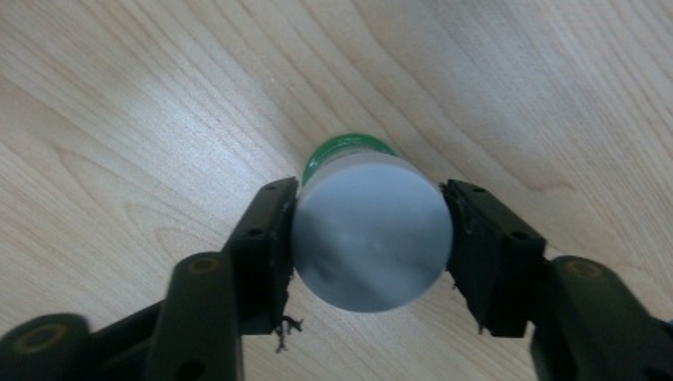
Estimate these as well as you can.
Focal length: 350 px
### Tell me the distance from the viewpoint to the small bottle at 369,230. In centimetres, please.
About 8.4 cm.

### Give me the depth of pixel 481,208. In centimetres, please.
The camera is 8.5 cm from pixel 481,208.

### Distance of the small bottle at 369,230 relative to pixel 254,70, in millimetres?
Roughly 73 mm.

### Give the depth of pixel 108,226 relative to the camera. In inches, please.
About 5.3 in from the camera.

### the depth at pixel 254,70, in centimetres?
Looks like 12.0 cm.

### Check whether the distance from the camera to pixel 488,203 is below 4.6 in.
yes

